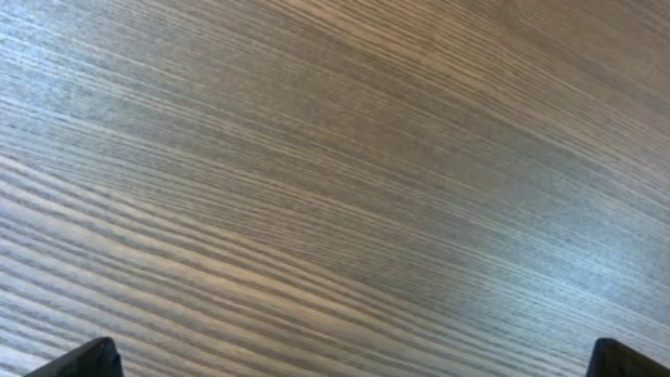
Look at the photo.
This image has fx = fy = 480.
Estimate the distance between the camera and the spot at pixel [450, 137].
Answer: 11 inches.
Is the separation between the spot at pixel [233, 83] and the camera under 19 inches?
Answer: Yes.
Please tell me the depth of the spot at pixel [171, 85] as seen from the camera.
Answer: 10 inches.
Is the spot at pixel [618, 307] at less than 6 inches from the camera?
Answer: No.
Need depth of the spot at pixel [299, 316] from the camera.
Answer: 10 inches.
